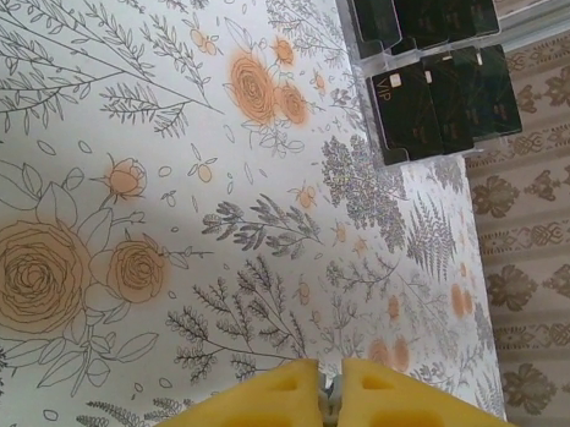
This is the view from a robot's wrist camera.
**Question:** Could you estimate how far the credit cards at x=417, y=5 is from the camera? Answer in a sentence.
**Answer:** The credit cards at x=417, y=5 appears at a camera distance of 434 mm.

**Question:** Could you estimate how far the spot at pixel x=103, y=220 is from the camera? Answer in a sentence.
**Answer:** The spot at pixel x=103, y=220 appears at a camera distance of 195 mm.

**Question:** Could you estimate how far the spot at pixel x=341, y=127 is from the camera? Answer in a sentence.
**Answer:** The spot at pixel x=341, y=127 appears at a camera distance of 384 mm.

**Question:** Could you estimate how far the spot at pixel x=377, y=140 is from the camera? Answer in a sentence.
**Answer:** The spot at pixel x=377, y=140 appears at a camera distance of 434 mm.

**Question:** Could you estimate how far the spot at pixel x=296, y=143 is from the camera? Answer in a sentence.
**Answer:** The spot at pixel x=296, y=143 appears at a camera distance of 323 mm.

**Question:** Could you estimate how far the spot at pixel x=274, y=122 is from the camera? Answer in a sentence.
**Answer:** The spot at pixel x=274, y=122 appears at a camera distance of 307 mm.

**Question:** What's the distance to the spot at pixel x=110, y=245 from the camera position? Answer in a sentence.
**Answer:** From the lens, the spot at pixel x=110, y=245 is about 196 mm away.

